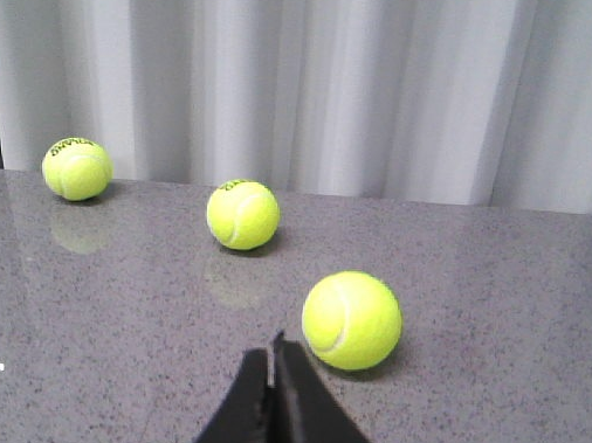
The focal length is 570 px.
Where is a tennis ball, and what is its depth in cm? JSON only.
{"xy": [352, 319], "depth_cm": 37.0}
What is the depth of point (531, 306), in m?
0.487
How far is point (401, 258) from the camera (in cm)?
55.0
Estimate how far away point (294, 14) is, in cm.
62.1
